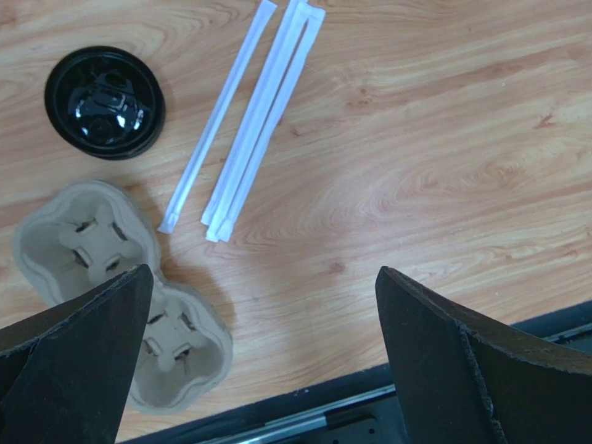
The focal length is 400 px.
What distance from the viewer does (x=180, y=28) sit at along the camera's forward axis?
1.209 feet

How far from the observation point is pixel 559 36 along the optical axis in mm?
426

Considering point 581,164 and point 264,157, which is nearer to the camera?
point 264,157

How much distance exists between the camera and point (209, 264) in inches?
15.59

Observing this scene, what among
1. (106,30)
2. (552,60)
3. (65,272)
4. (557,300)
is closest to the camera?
(65,272)

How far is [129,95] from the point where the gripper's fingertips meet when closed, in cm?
25.2

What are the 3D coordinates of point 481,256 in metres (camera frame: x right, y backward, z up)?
(0.196, -0.440, -0.037)

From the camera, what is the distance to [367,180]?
412 millimetres

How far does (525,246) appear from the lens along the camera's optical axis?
44.6 cm

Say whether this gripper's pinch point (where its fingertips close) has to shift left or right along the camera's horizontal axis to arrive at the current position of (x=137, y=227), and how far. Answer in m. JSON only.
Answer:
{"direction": "left", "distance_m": 0.121}

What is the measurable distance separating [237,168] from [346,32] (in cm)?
16.9

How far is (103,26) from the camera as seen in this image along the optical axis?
14.08 inches

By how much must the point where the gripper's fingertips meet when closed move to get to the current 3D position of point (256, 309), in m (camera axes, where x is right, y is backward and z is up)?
(-0.029, -0.260, -0.069)

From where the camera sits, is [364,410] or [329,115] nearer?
[329,115]

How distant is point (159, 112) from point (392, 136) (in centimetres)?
22.6

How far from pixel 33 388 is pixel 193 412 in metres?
0.38

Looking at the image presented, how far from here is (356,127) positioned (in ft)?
1.33

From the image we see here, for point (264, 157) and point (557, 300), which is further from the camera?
point (557, 300)

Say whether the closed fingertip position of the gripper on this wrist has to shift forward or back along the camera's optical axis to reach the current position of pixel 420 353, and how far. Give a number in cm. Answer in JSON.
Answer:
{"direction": "back", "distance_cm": 4.0}

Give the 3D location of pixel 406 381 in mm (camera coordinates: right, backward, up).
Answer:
(32, -118, -46)

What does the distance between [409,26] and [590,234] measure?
29.7 centimetres

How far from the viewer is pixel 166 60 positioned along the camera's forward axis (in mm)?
369

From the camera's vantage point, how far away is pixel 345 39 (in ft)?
1.29

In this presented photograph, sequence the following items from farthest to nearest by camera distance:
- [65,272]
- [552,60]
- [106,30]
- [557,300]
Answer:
[557,300]
[552,60]
[106,30]
[65,272]

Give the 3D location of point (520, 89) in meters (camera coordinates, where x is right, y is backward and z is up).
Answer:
(0.228, -0.426, 0.135)

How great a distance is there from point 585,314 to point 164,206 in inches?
18.69
